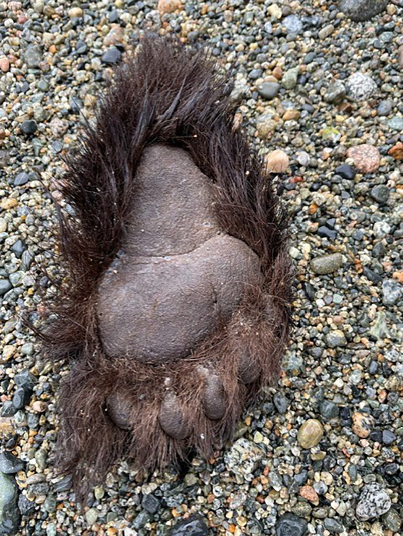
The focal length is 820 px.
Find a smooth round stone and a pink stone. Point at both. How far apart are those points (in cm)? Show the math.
Smooth round stone: pixel (373, 502), depth ≈ 43.5 cm
Pink stone: pixel (365, 158), depth ≈ 50.6 cm
Offset across the image ≈ 19.3 cm
Depth offset = 50.6 - 43.5 = 7.1 cm
Straight-line distance = √(offset across the image² + depth offset²) = √(19.3² + 7.1²) = 20.6 cm
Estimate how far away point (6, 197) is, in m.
0.527
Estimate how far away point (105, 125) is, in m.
0.440
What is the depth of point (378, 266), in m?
0.486
